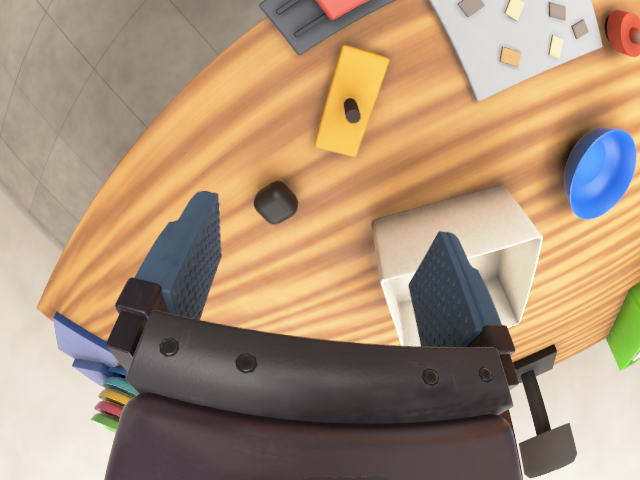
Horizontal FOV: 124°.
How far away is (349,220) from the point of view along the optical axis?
401mm

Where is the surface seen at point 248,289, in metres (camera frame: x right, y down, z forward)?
(-0.126, 0.087, 0.507)

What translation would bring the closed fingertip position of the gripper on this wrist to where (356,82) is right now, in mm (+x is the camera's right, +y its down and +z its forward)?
(35, -162, 138)

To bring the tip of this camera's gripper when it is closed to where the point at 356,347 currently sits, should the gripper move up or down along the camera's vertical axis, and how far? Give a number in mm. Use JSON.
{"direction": "down", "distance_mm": 23}

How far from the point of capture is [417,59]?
257mm

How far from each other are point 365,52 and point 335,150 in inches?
4.52

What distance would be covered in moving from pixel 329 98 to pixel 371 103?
1.74 inches

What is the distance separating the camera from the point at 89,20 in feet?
2.264

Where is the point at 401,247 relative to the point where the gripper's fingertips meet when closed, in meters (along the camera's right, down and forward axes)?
(0.093, 0.007, 0.207)

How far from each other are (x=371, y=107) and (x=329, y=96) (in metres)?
0.046

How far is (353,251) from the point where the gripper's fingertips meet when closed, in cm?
31.2

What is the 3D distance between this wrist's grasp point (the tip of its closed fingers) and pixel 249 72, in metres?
0.240

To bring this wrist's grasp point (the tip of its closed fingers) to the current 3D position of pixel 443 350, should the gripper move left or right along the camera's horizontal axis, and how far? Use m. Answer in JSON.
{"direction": "right", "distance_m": 0.030}

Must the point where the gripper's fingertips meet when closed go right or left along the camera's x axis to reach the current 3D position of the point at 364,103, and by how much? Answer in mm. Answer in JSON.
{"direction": "right", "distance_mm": 44}

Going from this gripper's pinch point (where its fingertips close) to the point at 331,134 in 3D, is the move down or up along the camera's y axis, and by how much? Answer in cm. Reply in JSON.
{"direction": "up", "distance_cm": 11.7}

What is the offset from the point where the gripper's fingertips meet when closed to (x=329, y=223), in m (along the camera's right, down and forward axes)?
(0.011, -0.025, 0.274)

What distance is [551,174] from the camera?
0.331m

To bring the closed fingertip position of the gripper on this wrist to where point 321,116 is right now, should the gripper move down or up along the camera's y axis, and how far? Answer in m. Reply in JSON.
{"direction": "up", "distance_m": 0.136}

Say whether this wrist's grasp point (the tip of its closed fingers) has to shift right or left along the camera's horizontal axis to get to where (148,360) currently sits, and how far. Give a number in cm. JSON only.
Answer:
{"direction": "left", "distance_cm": 3.9}

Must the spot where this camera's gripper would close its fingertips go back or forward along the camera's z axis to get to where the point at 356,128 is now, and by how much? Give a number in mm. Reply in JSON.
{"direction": "forward", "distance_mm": 172}
